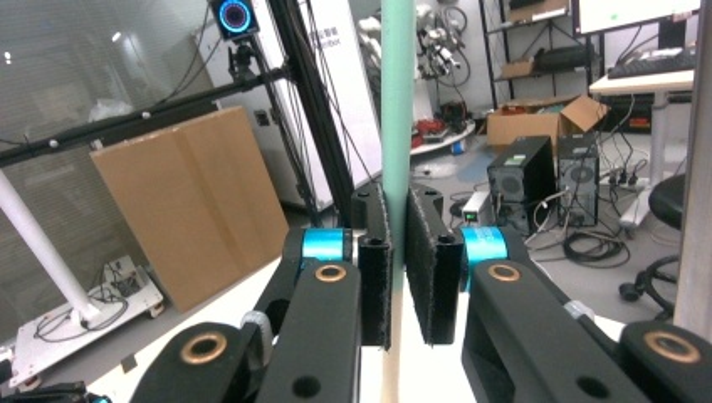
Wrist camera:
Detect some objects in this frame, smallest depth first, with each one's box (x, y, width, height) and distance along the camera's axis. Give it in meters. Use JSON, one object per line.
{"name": "white desk", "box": [87, 260, 536, 143], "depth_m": 0.424}
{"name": "black office chair", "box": [620, 175, 65, 146], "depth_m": 0.908}
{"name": "white desk", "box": [589, 71, 105, 157], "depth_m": 1.167}
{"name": "black keyboard", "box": [608, 47, 87, 32], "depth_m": 1.254}
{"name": "black computer tower", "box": [558, 134, 41, 93], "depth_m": 1.541}
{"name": "black computer tower", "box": [487, 136, 69, 99], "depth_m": 1.569}
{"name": "brown cardboard panel", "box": [92, 107, 195, 204], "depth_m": 1.855}
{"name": "open cardboard box", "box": [487, 96, 121, 50], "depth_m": 2.273}
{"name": "brown cardboard panel", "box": [561, 96, 49, 37], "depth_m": 2.298}
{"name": "brown cardboard panel", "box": [487, 111, 72, 35], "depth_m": 2.586}
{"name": "brown cardboard panel", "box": [504, 96, 74, 13], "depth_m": 2.612}
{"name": "brown cardboard panel", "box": [500, 60, 34, 19], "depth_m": 2.825}

